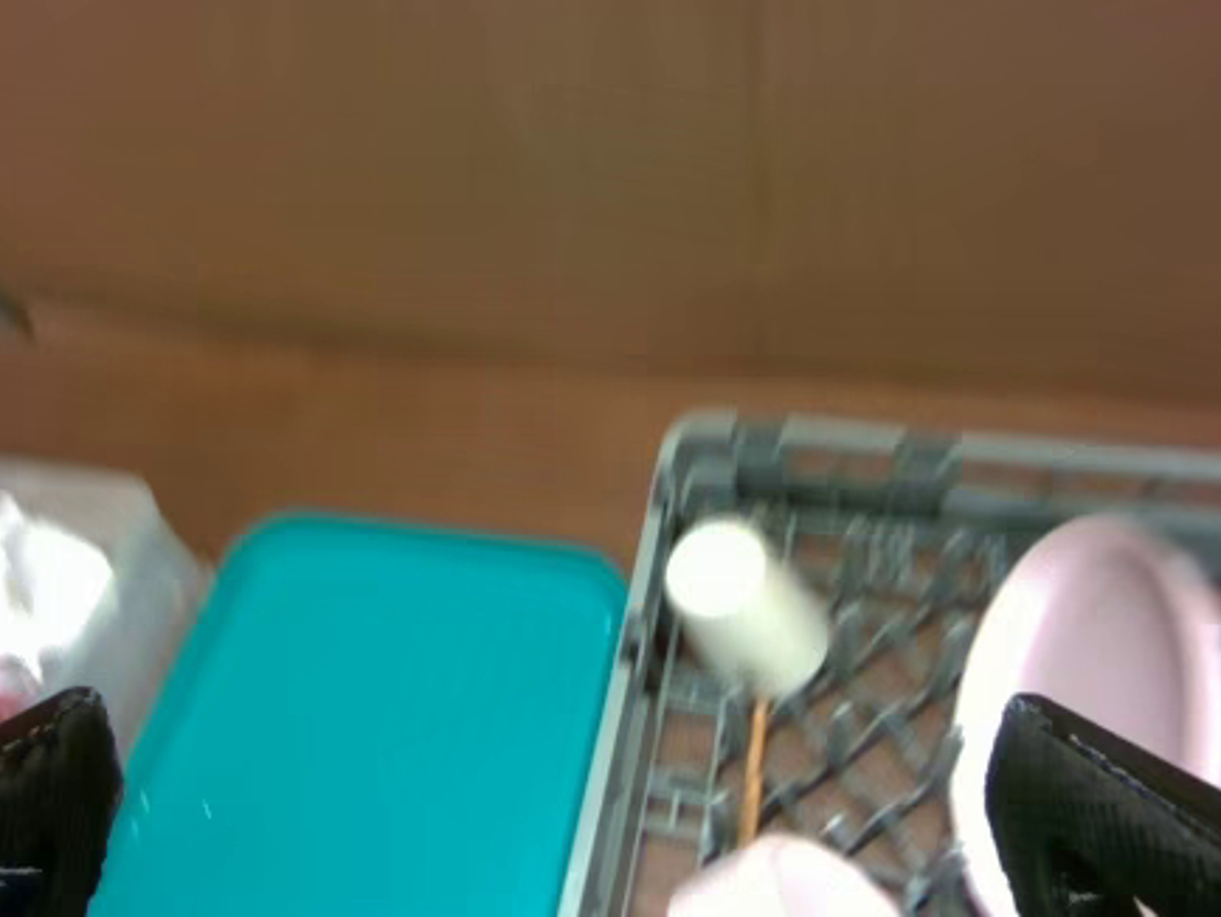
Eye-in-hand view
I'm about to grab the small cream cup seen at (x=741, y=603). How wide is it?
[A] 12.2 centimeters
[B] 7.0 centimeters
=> B
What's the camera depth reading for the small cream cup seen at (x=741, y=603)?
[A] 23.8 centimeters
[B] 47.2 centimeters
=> B
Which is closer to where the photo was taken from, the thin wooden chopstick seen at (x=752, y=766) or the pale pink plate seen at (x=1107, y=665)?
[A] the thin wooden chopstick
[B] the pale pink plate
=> B
